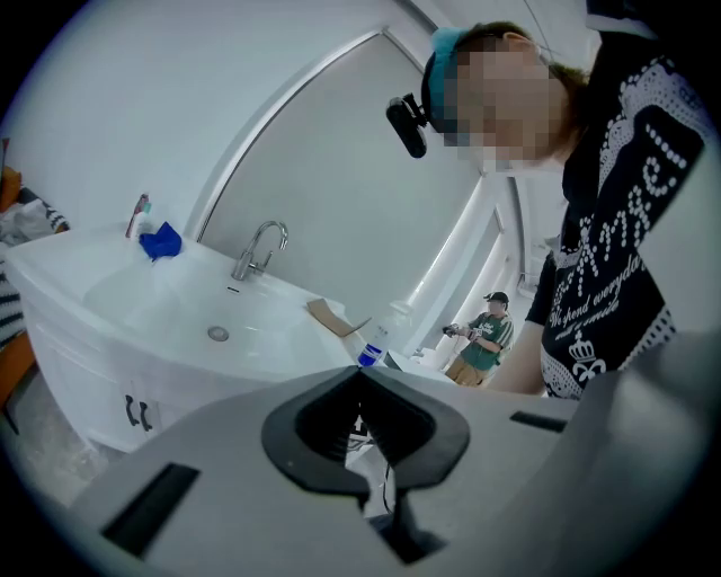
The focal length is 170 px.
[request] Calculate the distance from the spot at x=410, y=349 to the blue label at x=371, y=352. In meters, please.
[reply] 1.204 meters.
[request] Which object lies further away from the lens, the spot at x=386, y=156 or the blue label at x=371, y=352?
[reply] The spot at x=386, y=156.
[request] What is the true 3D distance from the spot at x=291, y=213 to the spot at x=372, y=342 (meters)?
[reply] 0.714 meters.
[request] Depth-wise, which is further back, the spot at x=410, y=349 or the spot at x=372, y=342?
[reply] The spot at x=410, y=349.
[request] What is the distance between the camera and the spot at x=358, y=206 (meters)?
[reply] 0.948 meters.
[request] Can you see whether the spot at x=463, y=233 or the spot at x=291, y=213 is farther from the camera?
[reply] The spot at x=463, y=233.
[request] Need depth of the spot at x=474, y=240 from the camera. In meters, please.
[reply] 1.423 meters.
